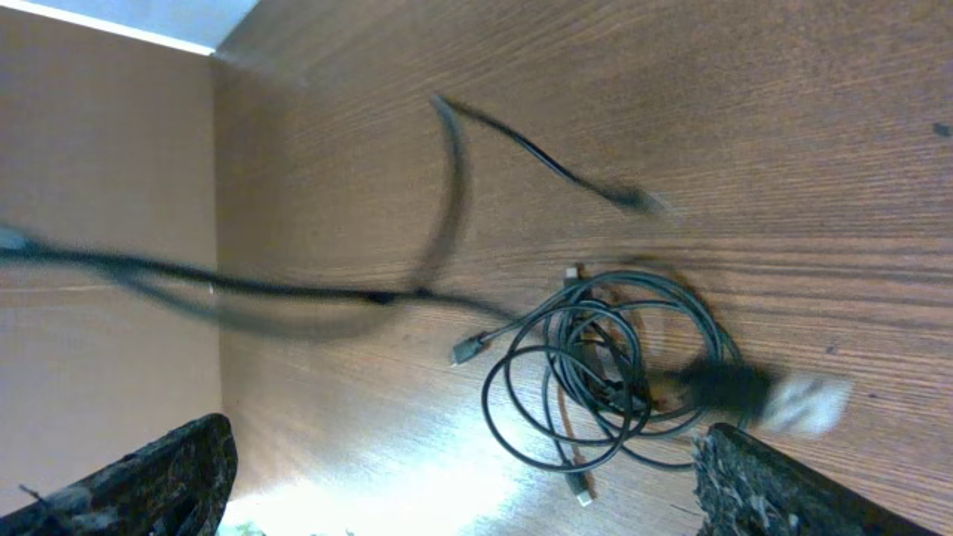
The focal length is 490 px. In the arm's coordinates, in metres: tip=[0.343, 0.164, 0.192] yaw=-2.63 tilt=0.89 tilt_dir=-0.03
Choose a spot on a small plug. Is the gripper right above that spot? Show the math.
Small plug: pixel (468, 349)
Where the gripper would land: (773, 336)
Gap right in the image: about -0.213 m
Gap up in the image: about -0.034 m
Image right, in the arm's axes = (cos(yaw), sin(yaw)) = (cos(-2.63), sin(-2.63)) = (-0.872, -0.490)
Image up, in the arm's axes = (-sin(yaw), cos(yaw)) = (0.490, -0.872)
Move = gap right * image right + gap up * image up = -0.213 * (-0.872, -0.490) + (-0.034) * (0.490, -0.872) = (0.169, 0.134) m
Target = tip + move = (0.343, 0.164) + (0.169, 0.134) = (0.512, 0.298) m
Length of the move = sqrt(0.169^2 + 0.134^2) = 0.216 m
Lined up (within 0.02 m)? 0.216 >= 0.02, so no
